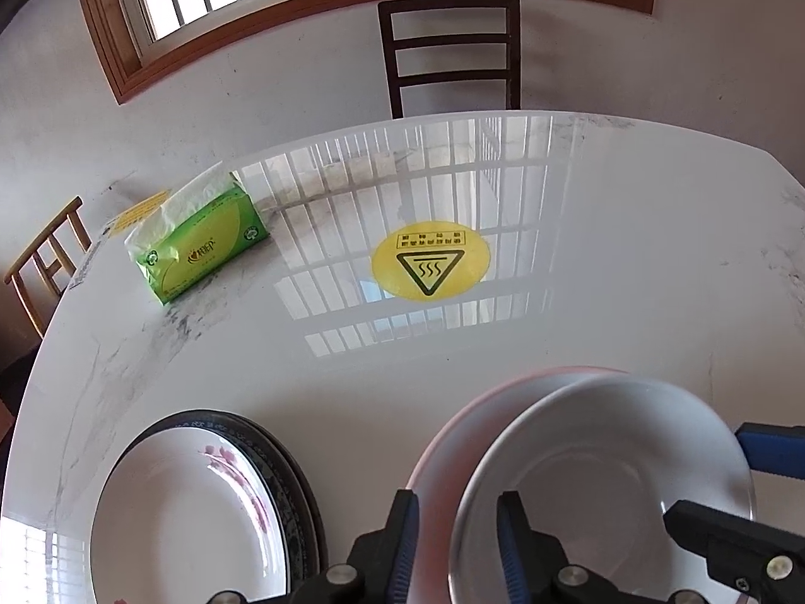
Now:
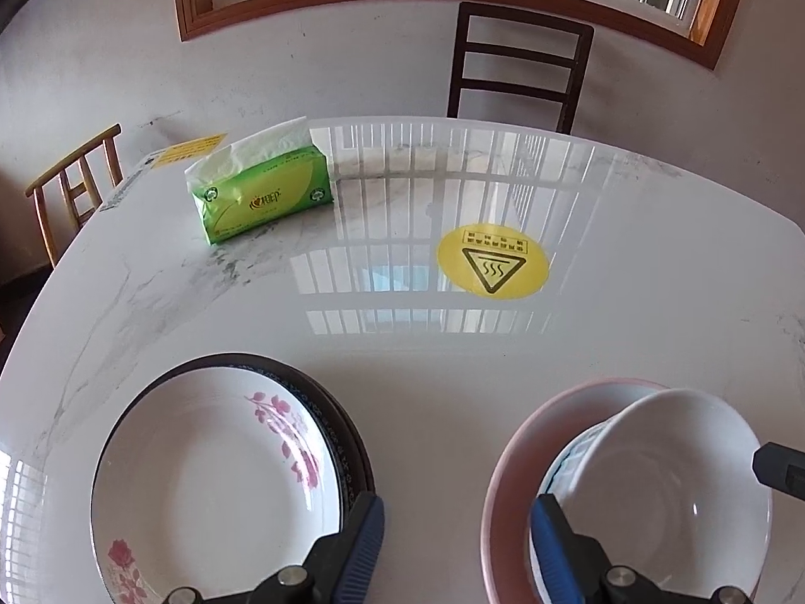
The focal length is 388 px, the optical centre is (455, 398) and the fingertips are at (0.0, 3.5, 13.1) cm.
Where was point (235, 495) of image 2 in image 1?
[208, 545]
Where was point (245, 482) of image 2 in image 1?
[214, 532]
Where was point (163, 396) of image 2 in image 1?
[132, 463]
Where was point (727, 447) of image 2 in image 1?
[681, 434]
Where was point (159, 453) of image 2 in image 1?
[140, 516]
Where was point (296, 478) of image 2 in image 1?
[251, 523]
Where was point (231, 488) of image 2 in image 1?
[204, 539]
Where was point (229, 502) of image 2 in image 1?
[205, 552]
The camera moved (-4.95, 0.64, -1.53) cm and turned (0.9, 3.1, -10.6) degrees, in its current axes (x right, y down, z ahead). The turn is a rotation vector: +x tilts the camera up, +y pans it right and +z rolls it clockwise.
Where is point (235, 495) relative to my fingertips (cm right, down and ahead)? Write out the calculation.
In image 1: (208, 545)
Lens distortion: too large to triangulate
Depth by eye ≈ 20.5 cm
Right of the camera ≈ -13.6 cm
Down from the camera ≈ 6.0 cm
Offset = (right, down, depth) - fingertips = (-13.6, 6.0, 20.5) - (0.0, 3.5, 13.1) = (-13.6, 2.5, 7.4) cm
Is that point where the fingertips would close? no
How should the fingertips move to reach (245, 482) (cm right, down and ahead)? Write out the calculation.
In image 1: (214, 532)
Lens distortion: too large to triangulate
Depth by eye ≈ 20.7 cm
Right of the camera ≈ -12.8 cm
Down from the camera ≈ 5.1 cm
Offset = (right, down, depth) - fingertips = (-12.8, 5.1, 20.7) - (0.0, 3.5, 13.1) = (-12.8, 1.6, 7.6) cm
Is that point where the fingertips would close? no
